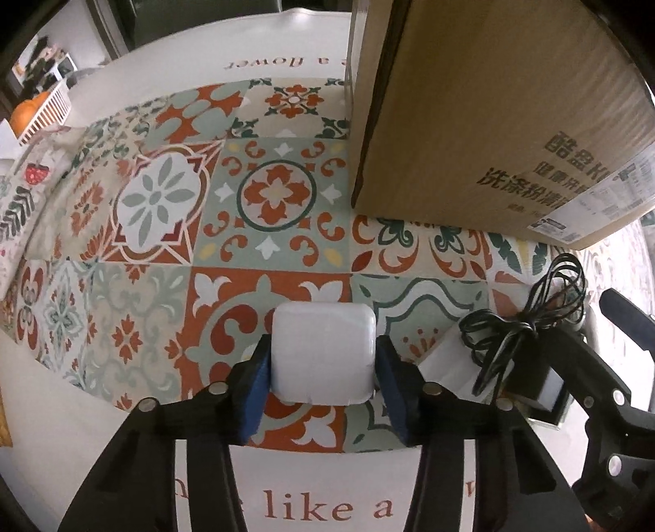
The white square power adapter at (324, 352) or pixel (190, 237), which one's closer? The white square power adapter at (324, 352)
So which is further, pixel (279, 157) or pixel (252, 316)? Pixel (279, 157)
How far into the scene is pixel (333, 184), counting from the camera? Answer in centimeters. 15.2 cm
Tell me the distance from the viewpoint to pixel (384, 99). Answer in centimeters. 6.4 cm
